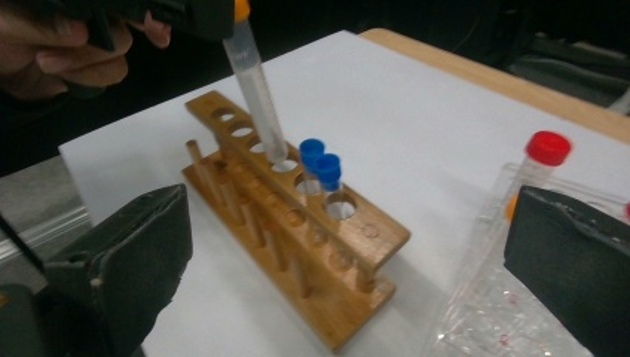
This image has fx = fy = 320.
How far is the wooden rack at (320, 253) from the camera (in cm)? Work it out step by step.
Actual span ≈ 24.2 cm
Edges: (190, 111), (382, 303)
Span in the image = √((382 - 190)² + (303 - 111)²) = 272 px
Depth = focal length × actual span / span in the image = 320 × 24.2 / 272 = 28.5 cm
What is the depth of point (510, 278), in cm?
19.0
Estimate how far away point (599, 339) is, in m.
0.06
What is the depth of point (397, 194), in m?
0.33
